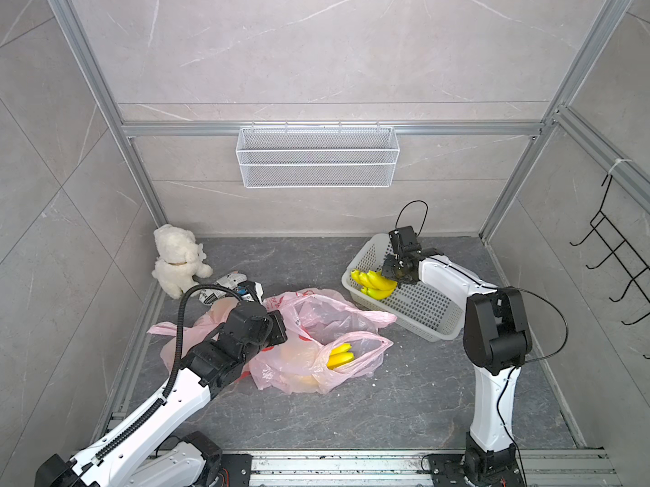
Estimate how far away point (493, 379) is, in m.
0.577
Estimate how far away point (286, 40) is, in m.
0.781
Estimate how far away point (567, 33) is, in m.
0.781
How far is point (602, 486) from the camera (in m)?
0.735
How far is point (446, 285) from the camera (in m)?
0.660
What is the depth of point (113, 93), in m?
0.882
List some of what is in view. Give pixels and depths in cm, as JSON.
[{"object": "aluminium base rail", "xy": [302, 484], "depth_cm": 74.2}, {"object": "white teddy bear", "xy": [180, 265], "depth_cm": 99.7}]
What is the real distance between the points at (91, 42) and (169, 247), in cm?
51.7
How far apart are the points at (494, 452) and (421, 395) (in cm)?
23.5
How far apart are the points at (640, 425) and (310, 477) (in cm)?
70.8
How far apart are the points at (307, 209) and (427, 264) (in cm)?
56.8
